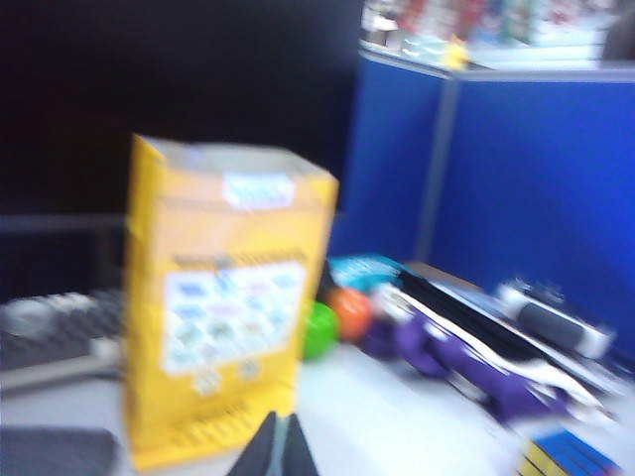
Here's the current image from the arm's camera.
Q: farther from camera: pixel (x=385, y=55) than the bag @ (x=220, y=298)? Reply YES or NO.
A: YES
Q: Figure out the depth difference between pixel (x=493, y=220) and the closer pixel (x=15, y=76)
A: about 486 mm
Q: What's nearer the camera in this picture, pixel (x=446, y=457) or pixel (x=374, y=182)?
A: pixel (x=446, y=457)
Q: What is the Euclidean distance between the bag @ (x=220, y=298) and pixel (x=493, y=220)?
A: about 693 mm
